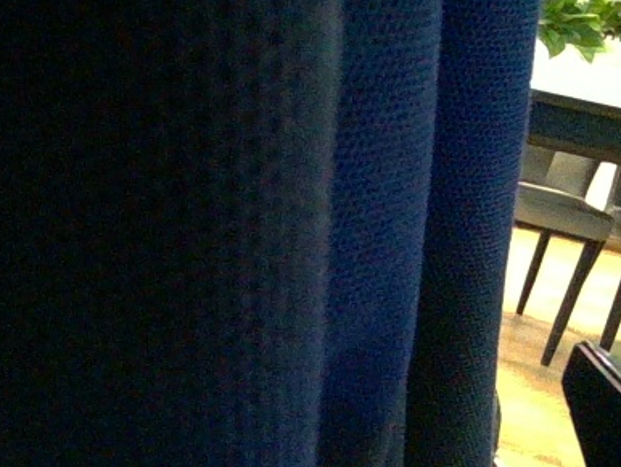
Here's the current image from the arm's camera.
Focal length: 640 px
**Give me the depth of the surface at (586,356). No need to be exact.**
Approximately 10 cm

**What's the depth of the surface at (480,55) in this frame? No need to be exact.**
Approximately 9 cm

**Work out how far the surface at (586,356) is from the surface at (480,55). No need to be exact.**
Approximately 5 cm

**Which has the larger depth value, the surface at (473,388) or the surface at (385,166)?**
The surface at (473,388)

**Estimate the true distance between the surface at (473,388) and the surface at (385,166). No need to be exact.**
Approximately 5 cm

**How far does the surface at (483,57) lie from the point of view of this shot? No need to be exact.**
Approximately 9 cm

